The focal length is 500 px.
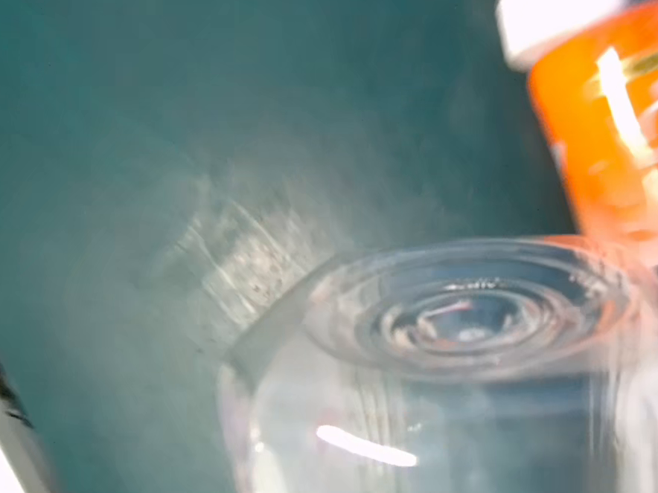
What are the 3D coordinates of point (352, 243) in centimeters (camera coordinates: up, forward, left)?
(0.1, 20.6, -1.1)

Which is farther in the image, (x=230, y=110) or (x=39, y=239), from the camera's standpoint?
(x=39, y=239)

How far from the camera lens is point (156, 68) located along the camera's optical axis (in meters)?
0.226

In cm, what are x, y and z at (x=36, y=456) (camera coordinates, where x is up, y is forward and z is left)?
(-8.6, 25.8, 11.9)

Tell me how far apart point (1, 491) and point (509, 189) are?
0.814 feet

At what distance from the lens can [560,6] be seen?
0.133 m

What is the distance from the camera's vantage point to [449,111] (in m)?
0.191

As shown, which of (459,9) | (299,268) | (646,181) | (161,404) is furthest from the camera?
(161,404)

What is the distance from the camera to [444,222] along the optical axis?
0.194 m

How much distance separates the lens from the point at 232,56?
0.217 m

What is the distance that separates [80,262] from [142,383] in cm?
5.2

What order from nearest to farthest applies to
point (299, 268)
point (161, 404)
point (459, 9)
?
point (459, 9) < point (299, 268) < point (161, 404)

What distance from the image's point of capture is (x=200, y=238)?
8.88 inches

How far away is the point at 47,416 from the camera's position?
25.3 cm

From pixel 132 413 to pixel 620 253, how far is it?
207mm

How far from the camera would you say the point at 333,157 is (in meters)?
0.206

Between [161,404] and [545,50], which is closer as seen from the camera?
[545,50]

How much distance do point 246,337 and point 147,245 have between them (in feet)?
0.173

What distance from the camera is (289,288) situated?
0.706 ft

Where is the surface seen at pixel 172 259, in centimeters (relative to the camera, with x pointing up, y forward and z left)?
(-0.6, 23.0, 5.8)

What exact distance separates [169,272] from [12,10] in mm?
110

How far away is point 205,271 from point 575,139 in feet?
0.501

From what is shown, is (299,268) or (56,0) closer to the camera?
(299,268)
